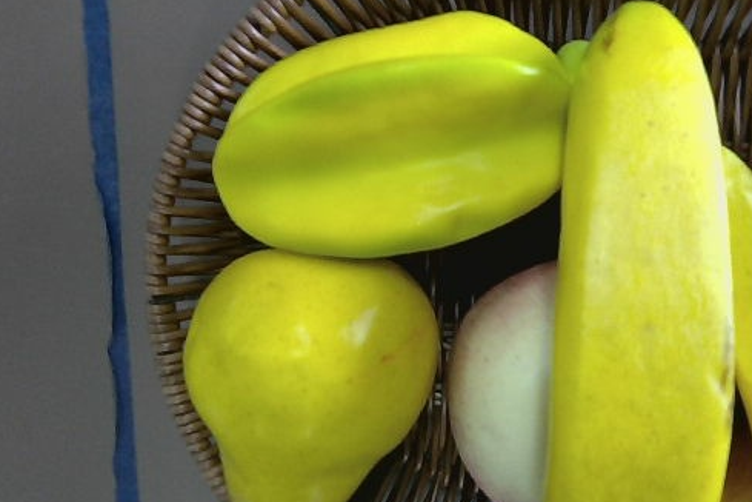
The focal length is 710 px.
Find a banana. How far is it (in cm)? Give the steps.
Position in the image: (642, 362)
Edges: (555, 309), (731, 330)
Span in the image = sqrt((731 - 555)**2 + (330 - 309)**2) = 177 px
True span ~ 3.6 cm
Distance = focal length * true span / span in the image = 710 * 3.6 / 177 = 14.4 cm
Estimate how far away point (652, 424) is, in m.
0.14
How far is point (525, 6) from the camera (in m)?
0.22
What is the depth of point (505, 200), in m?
0.18
